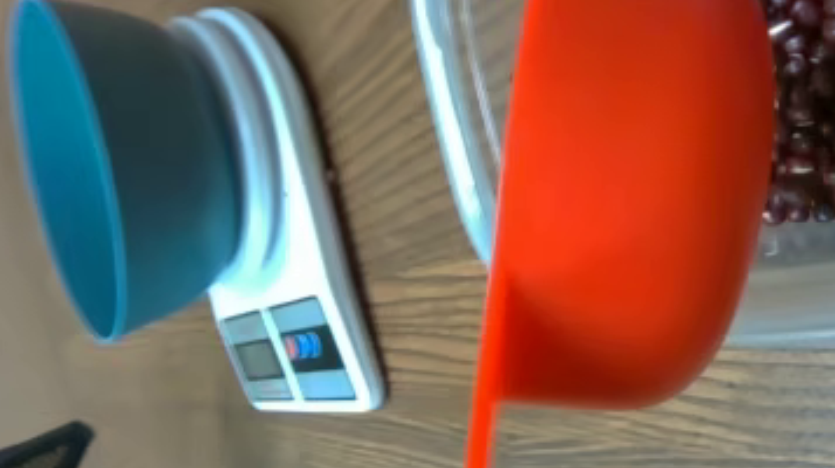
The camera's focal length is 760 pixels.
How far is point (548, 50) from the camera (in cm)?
9.3
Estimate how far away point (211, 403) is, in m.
0.597
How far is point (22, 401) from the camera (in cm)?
103.3
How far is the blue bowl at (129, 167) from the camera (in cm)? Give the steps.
Physical span ≈ 13.9 cm
Edge pixels: (76, 3), (178, 307)
Span in pixels = √((178 - 76)² + (307 - 3)²) = 321 px
Distance = focal length · physical span / span in pixels = 760 · 13.9 / 321 = 32.9 cm
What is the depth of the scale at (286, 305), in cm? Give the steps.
Physical span ≈ 21.2 cm
Edge pixels: (207, 9), (315, 409)
Span in pixels = √((315 - 207)² + (409 - 9)²) = 414 px
Distance = focal length · physical span / span in pixels = 760 · 21.2 / 414 = 38.9 cm
